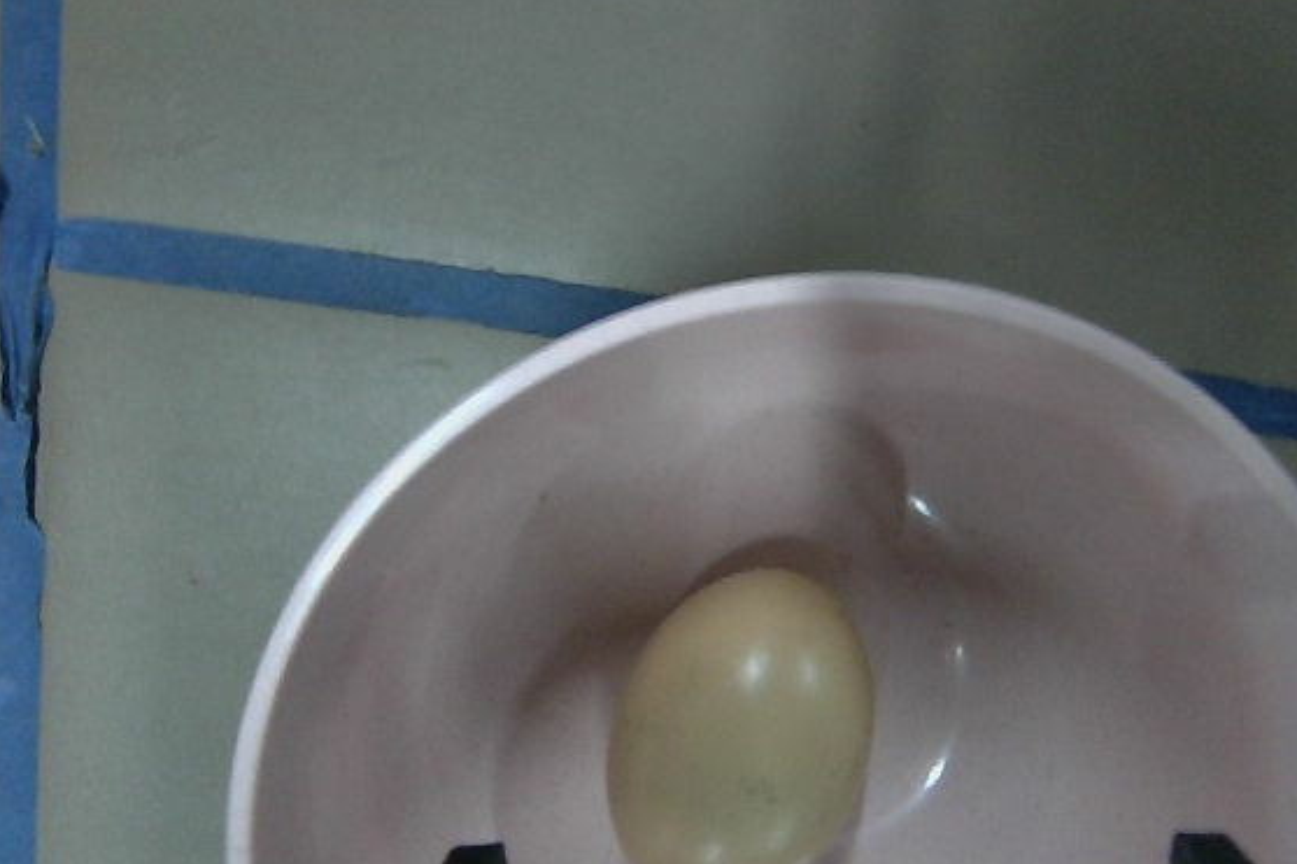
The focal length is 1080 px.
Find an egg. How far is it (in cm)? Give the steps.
Location: (736, 755)
Opposite edges: (616, 718), (864, 762)
Apparent span = sqrt((864 - 616)^2 + (762 - 718)^2) = 252 px
Actual span: about 4.0 cm
Distance from the camera = focal length * actual span / apparent span = 1080 * 4.0 / 252 = 17.1 cm
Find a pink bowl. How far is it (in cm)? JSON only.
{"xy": [1109, 615], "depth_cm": 17.4}
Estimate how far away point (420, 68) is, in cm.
18.2
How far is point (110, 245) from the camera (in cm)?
18.3
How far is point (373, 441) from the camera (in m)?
0.19
